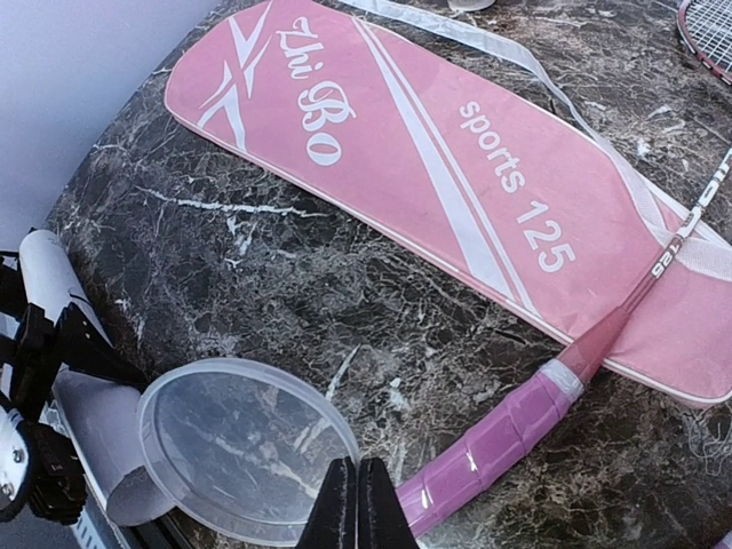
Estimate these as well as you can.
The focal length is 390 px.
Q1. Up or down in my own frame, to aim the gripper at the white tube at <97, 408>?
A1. It's down.

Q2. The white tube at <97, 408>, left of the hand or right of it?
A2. It's left for the white tube at <97, 408>.

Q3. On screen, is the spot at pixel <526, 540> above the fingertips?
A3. No.

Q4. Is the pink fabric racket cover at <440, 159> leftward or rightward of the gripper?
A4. The answer is right.

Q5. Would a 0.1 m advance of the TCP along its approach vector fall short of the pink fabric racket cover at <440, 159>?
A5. yes

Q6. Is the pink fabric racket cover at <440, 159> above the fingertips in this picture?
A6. Yes.

